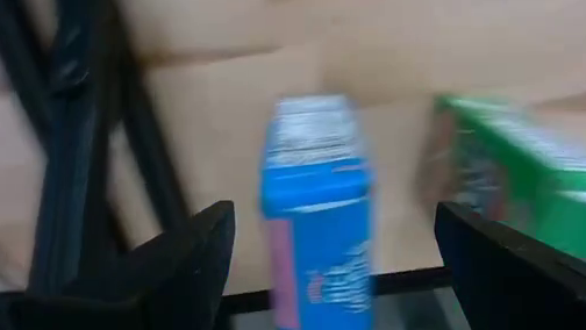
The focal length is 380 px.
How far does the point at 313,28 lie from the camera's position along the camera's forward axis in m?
0.224

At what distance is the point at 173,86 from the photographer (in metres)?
0.242

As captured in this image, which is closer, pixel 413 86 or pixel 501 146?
pixel 501 146

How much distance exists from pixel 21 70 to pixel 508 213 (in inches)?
10.53

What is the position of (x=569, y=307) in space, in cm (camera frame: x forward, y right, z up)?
(6.0, 4.5, -2.3)

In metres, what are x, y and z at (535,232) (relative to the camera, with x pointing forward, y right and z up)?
(0.141, 0.093, -0.026)

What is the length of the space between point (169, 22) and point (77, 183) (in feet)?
0.368

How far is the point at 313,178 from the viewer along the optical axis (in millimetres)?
138

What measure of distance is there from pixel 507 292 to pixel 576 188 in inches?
3.23

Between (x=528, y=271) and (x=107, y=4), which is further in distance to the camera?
(x=107, y=4)

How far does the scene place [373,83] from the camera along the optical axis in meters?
0.238

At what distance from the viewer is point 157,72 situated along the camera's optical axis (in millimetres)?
238

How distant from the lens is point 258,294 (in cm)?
31.8

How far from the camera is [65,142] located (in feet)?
0.556

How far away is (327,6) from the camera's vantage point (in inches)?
8.59

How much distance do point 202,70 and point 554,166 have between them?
0.634 feet

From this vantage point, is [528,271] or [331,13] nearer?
[528,271]

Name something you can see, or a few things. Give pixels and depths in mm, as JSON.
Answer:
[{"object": "green box", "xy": [524, 179], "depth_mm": 147}]
